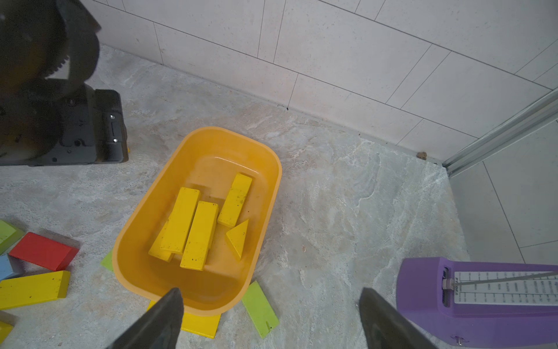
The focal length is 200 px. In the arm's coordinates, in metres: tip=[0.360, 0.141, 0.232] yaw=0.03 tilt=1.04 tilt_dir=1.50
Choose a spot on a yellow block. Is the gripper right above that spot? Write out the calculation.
Yellow block: pixel (237, 194)
Where the gripper would land: (245, 310)
Offset right in the image ≈ -0.027 m
Offset up in the image ≈ 0.159 m
Image right, in the arm's axes = (cos(yaw), sin(yaw)) = (cos(0.03), sin(0.03)) = (1.000, 0.030)
Image up, in the arm's axes = (-sin(yaw), cos(yaw)) = (-0.030, 1.000)
Move = offset right * image right + offset up * image up = -0.027 * (1.000, 0.030) + 0.159 * (-0.030, 1.000) = (-0.032, 0.158) m
New position = tip + move = (0.360, 0.141) + (-0.032, 0.158) = (0.328, 0.299) m
Length of the move = sqrt((-0.032)^2 + 0.158^2) = 0.161 m
Lined up (within 0.02 m)? 0.161 >= 0.02, so no
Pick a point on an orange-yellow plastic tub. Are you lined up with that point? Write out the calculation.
Orange-yellow plastic tub: pixel (214, 153)
Where the gripper would land: (245, 310)
Offset right in the image ≈ -0.079 m
Offset up in the image ≈ 0.237 m
Image right, in the arm's axes = (cos(yaw), sin(yaw)) = (cos(0.03), sin(0.03)) = (1.000, 0.030)
Image up, in the arm's axes = (-sin(yaw), cos(yaw)) = (-0.030, 1.000)
Move = offset right * image right + offset up * image up = -0.079 * (1.000, 0.030) + 0.237 * (-0.030, 1.000) = (-0.086, 0.235) m
New position = tip + move = (0.360, 0.141) + (-0.086, 0.235) = (0.274, 0.376) m
Length of the move = sqrt((-0.086)^2 + 0.235^2) = 0.250 m
Lined up (within 0.02 m)? 0.250 >= 0.02, so no
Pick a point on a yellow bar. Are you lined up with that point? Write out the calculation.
Yellow bar: pixel (202, 230)
Where the gripper would land: (245, 310)
Offset right in the image ≈ -0.071 m
Offset up in the image ≈ 0.091 m
Image right, in the arm's axes = (cos(yaw), sin(yaw)) = (cos(0.03), sin(0.03)) = (1.000, 0.030)
Image up, in the arm's axes = (-sin(yaw), cos(yaw)) = (-0.030, 1.000)
Move = offset right * image right + offset up * image up = -0.071 * (1.000, 0.030) + 0.091 * (-0.030, 1.000) = (-0.074, 0.089) m
New position = tip + move = (0.360, 0.141) + (-0.074, 0.089) = (0.286, 0.230) m
Length of the move = sqrt((-0.074)^2 + 0.089^2) = 0.116 m
Lined up (within 0.02 m)? 0.116 >= 0.02, so no
